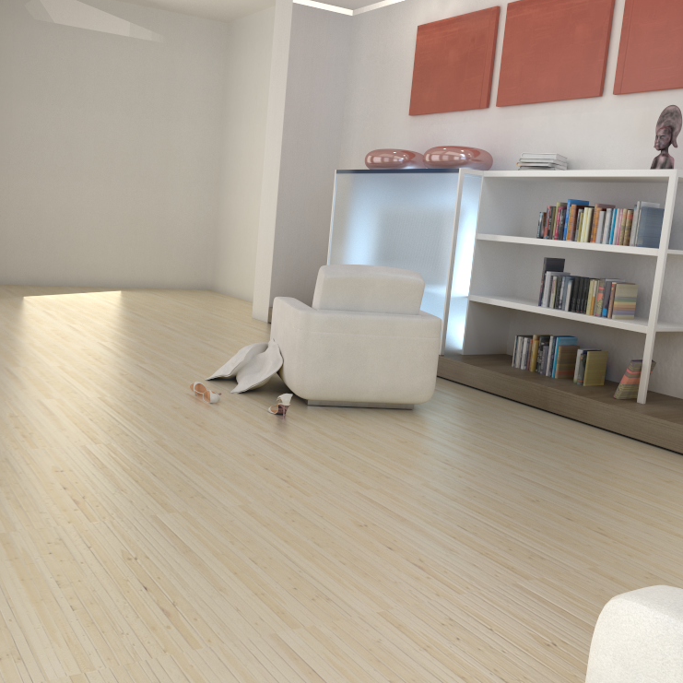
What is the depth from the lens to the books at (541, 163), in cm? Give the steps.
Opposite edges: (517, 162), (567, 164)
Physical span across the view ~ 35.7 cm
Span in pixels = sqrt((567 - 517)**2 + (164 - 162)**2) = 50 px
Focal length ~ 820 px
Distance from the camera = focal length * physical span / span in pixels = 820 * 35.7 / 50 = 585.5 cm
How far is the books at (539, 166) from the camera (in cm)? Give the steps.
Opposite edges: (517, 165), (567, 166)
Physical span across the view ~ 35.8 cm
Span in pixels = sqrt((567 - 517)**2 + (166 - 165)**2) = 50 px
Distance from the camera = focal length * physical span / span in pixels = 820 * 35.8 / 50 = 587.1 cm
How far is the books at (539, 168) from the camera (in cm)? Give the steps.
Opposite edges: (518, 167), (565, 167)
Physical span across the view ~ 33.6 cm
Span in pixels = 565 - 518 = 47 px
Distance from the camera = focal length * physical span / span in pixels = 820 * 33.6 / 47 = 586.2 cm
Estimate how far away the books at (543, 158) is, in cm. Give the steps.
Opposite edges: (520, 155), (566, 158)
Physical span across the view ~ 33.2 cm
Span in pixels = sqrt((566 - 520)**2 + (158 - 155)**2) = 46 px
Distance from the camera = focal length * physical span / span in pixels = 820 * 33.2 / 46 = 591.8 cm
